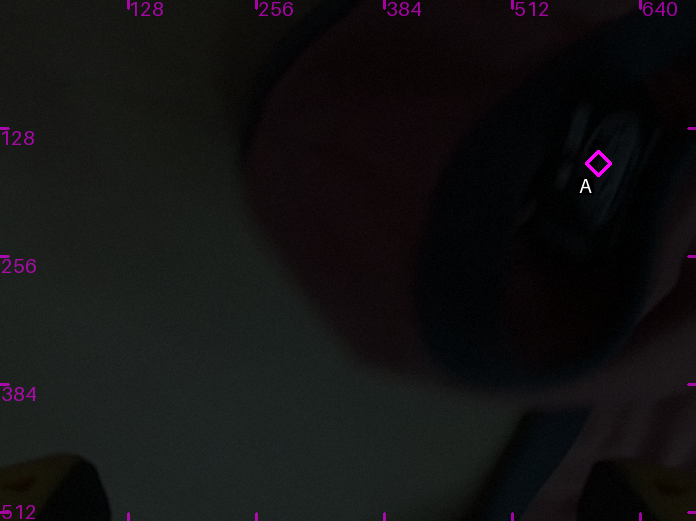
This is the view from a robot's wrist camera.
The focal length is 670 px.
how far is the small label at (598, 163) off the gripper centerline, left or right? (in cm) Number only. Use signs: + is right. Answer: 5.7
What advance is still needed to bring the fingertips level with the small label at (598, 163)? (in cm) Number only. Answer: 6.8
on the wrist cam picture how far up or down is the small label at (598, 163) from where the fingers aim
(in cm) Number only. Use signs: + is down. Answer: -2.2
